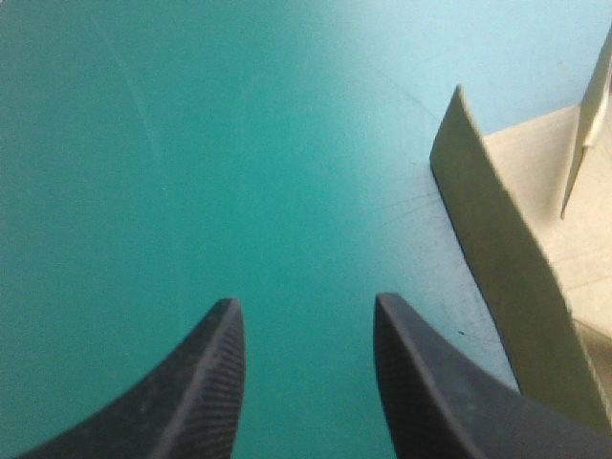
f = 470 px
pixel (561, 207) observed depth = 12.1 inches
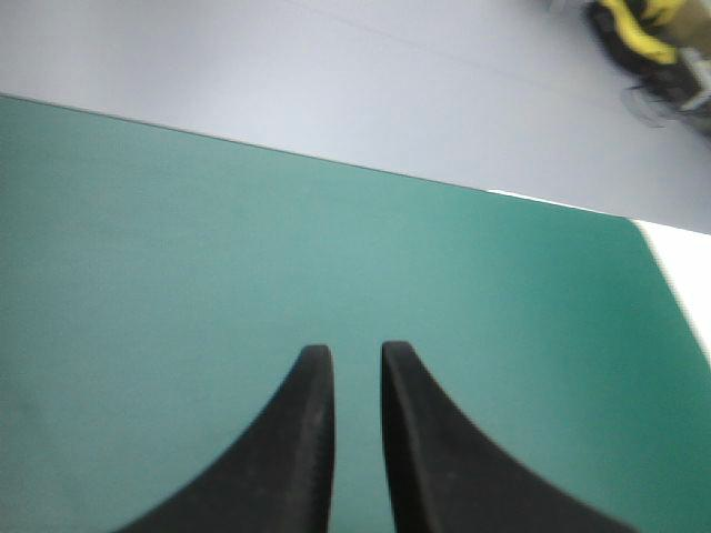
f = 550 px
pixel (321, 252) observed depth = 19.7 inches
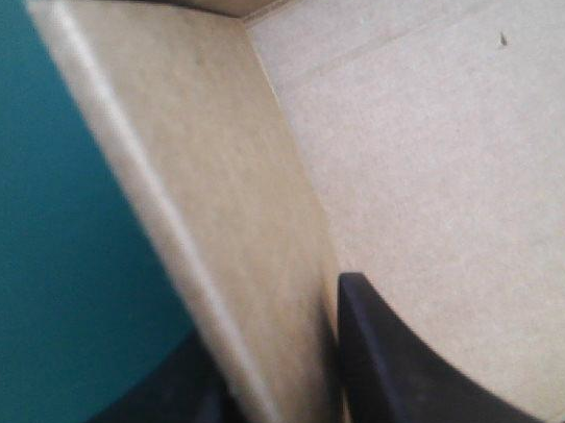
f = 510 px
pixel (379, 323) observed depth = 3.6 inches
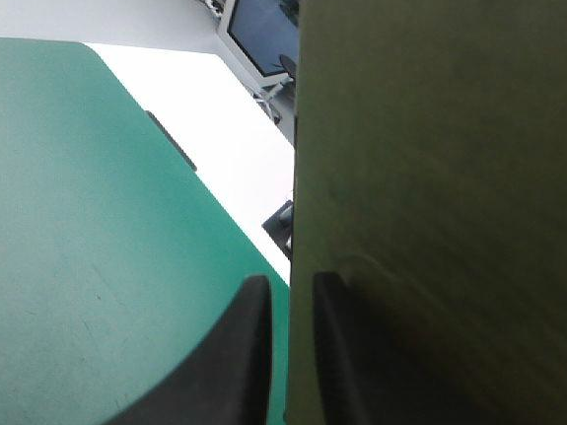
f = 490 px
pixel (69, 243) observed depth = 21.5 inches
